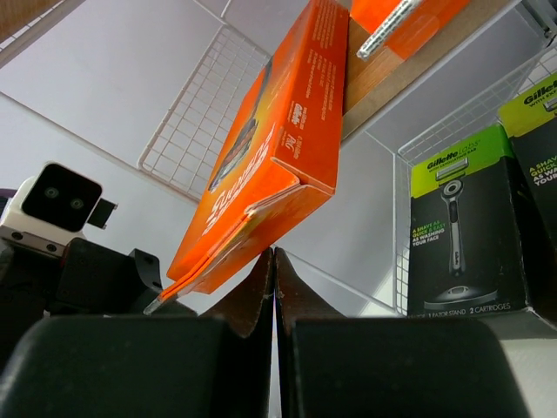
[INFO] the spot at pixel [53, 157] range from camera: 13.9 inches.
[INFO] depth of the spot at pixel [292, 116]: 4.7 inches.
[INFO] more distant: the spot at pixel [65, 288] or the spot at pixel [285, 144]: The spot at pixel [65, 288].
